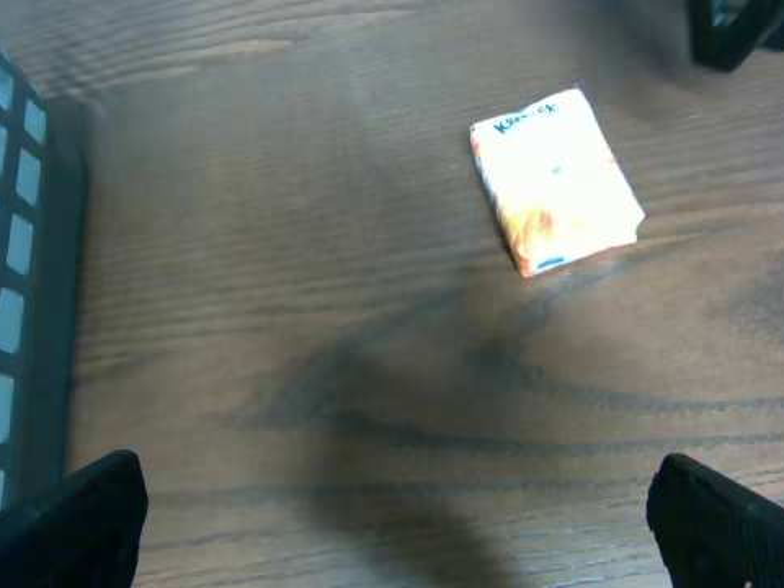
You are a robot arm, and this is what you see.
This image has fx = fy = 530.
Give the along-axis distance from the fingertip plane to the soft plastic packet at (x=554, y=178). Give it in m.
Around 0.157 m
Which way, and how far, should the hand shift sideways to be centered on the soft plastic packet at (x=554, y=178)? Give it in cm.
Right 7.0 cm
